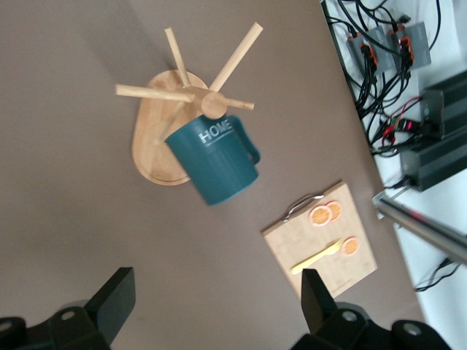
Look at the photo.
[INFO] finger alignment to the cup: 0.01 meters left, then 0.08 meters up
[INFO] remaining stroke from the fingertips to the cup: 0.16 meters
